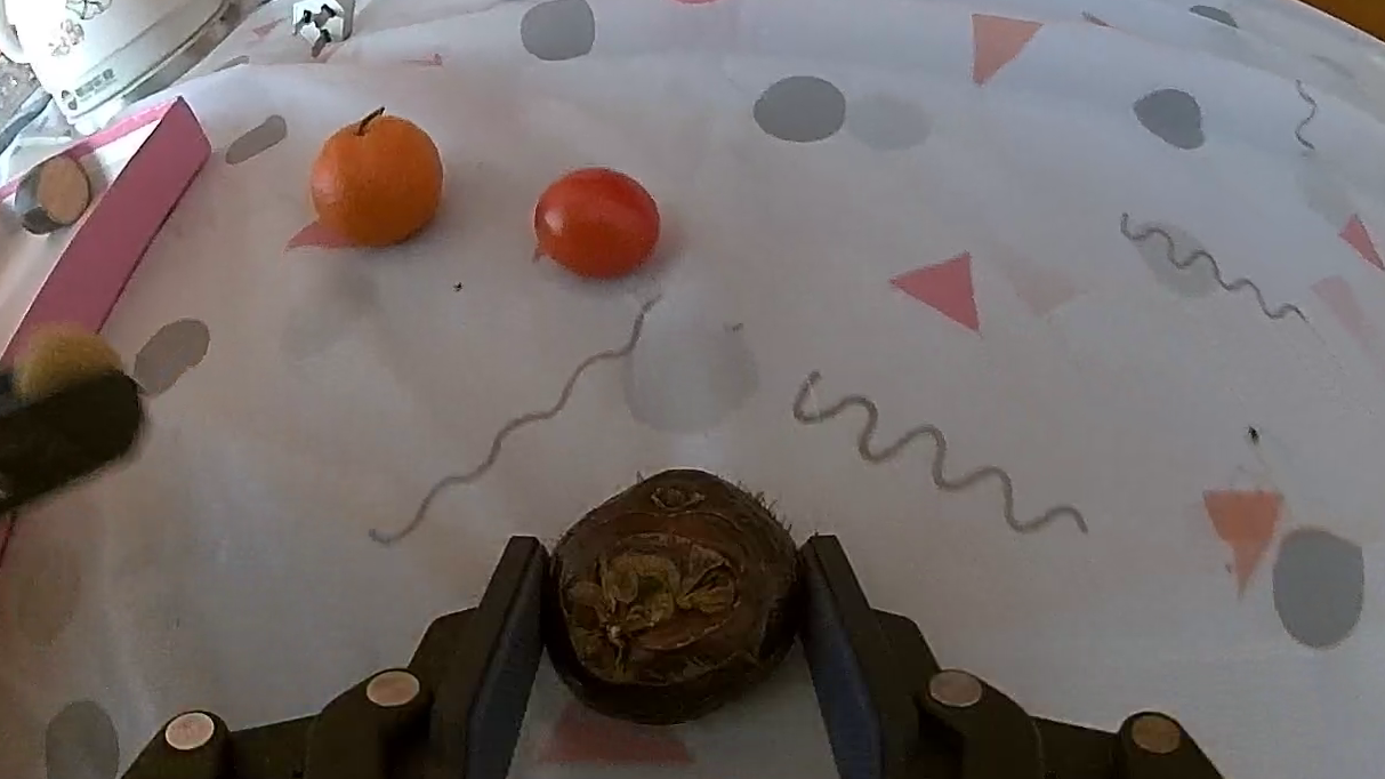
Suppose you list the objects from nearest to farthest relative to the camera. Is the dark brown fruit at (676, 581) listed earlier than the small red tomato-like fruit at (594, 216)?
Yes
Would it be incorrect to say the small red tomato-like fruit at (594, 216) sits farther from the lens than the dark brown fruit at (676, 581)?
No
